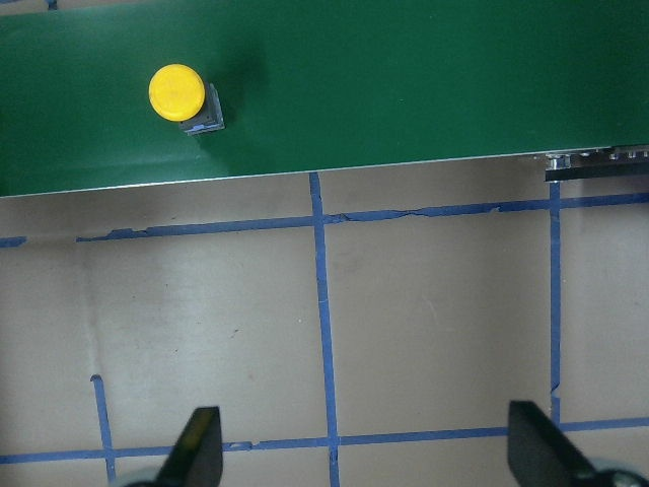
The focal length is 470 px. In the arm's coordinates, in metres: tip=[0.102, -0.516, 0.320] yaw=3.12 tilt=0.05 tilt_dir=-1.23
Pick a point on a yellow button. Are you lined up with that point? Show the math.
Yellow button: pixel (176, 88)
Going straight down, the gripper lands at: (345, 279)
Error right in the image ≈ -0.124 m
Error up in the image ≈ 0.163 m
Image right, in the arm's axes = (cos(yaw), sin(yaw)) = (cos(3.12), sin(3.12)) = (-1.000, 0.022)
Image up, in the arm's axes = (-sin(yaw), cos(yaw)) = (-0.022, -1.000)
Move = error right × image right + error up × image up = -0.124 × (-1.000, 0.022) + 0.163 × (-0.022, -1.000) = (0.120, -0.166) m
Goal = tip + move = (0.102, -0.516) + (0.120, -0.166) = (0.222, -0.682) m
Length of the move = √(0.120² + (-0.166)²) = 0.205 m
Lined up (within 0.02 m)? 0.205 ≥ 0.02, so no
